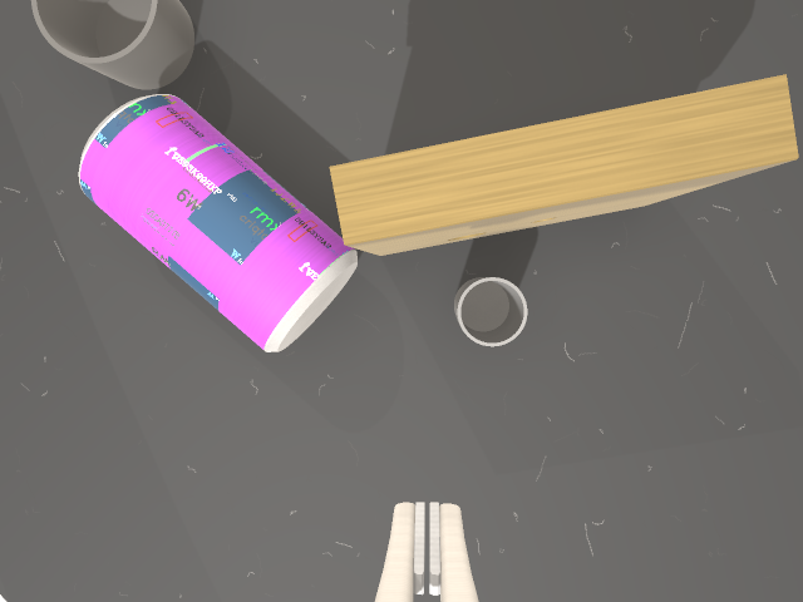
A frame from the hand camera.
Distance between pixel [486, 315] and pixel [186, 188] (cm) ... 15.8
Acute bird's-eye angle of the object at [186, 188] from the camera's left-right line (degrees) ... 41
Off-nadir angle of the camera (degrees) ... 5
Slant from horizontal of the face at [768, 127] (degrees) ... 0
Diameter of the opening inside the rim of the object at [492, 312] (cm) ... 2.8
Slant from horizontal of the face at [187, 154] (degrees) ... 34
